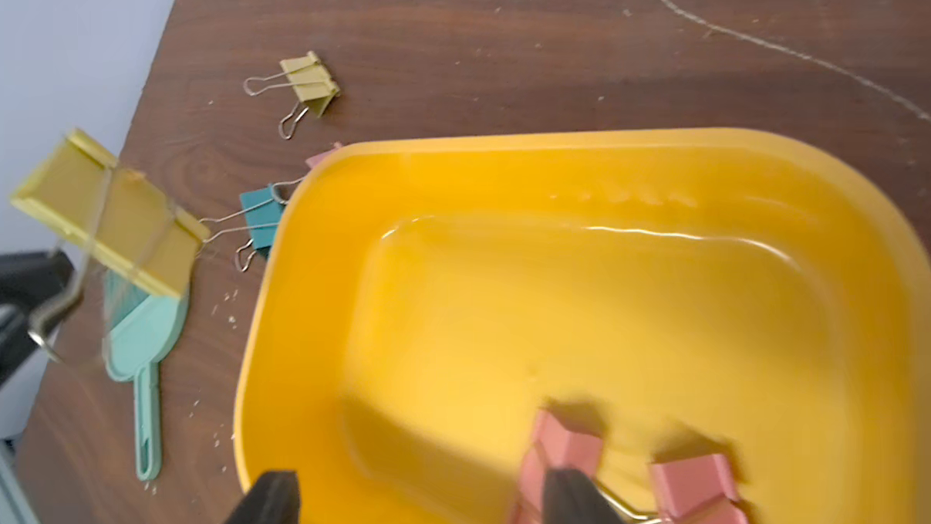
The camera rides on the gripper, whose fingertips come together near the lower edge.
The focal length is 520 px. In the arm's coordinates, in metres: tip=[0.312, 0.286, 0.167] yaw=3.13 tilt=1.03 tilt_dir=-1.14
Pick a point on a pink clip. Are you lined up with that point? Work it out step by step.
Pink clip: at (555, 453)
Where the gripper would land if it went straight down: (614, 479)
Offset right in the image ≈ -0.018 m
Offset up in the image ≈ 0.009 m
Image right, in the arm's axes = (cos(yaw), sin(yaw)) = (cos(3.13), sin(3.13)) = (-1.000, 0.012)
Image up, in the arm's axes = (-sin(yaw), cos(yaw)) = (-0.012, -1.000)
Move = offset right · image right + offset up · image up = -0.018 · (-1.000, 0.012) + 0.009 · (-0.012, -1.000) = (0.018, -0.009) m
Target = tip + move = (0.312, 0.286) + (0.018, -0.009) = (0.330, 0.277) m
Length of the move = √(0.018² + (-0.009)²) = 0.02012 m
Lined up (within 0.02 m)? 0.02012 ≥ 0.02, so no
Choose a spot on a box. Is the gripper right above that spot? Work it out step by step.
Box: at (595, 300)
Where the gripper would land if it went straight down: (614, 479)
Offset right in the image ≈ 0.004 m
Offset up in the image ≈ 0.066 m
Image right, in the arm's axes = (cos(yaw), sin(yaw)) = (cos(3.13), sin(3.13)) = (-1.000, 0.012)
Image up, in the arm's axes = (-sin(yaw), cos(yaw)) = (-0.012, -1.000)
Move = offset right · image right + offset up · image up = 0.004 · (-1.000, 0.012) + 0.066 · (-0.012, -1.000) = (-0.005, -0.066) m
Target = tip + move = (0.312, 0.286) + (-0.005, -0.066) = (0.307, 0.220) m
Length of the move = √((-0.005)² + (-0.066)²) = 0.066 m
Lined up (within 0.02 m)? 0.066 ≥ 0.02, so no
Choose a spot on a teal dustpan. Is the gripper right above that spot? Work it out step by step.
Teal dustpan: at (146, 332)
Where the gripper would land if it went straight down: (614, 479)
Offset right in the image ≈ -0.368 m
Offset up in the image ≈ 0.095 m
Image right, in the arm's axes = (cos(yaw), sin(yaw)) = (cos(3.13), sin(3.13)) = (-1.000, 0.012)
Image up, in the arm's axes = (-sin(yaw), cos(yaw)) = (-0.012, -1.000)
Move = offset right · image right + offset up · image up = -0.368 · (-1.000, 0.012) + 0.095 · (-0.012, -1.000) = (0.367, -0.099) m
Target = tip + move = (0.312, 0.286) + (0.367, -0.099) = (0.679, 0.187) m
Length of the move = √(0.367² + (-0.099)²) = 0.380 m
Lined up (within 0.02 m)? 0.380 ≥ 0.02, so no
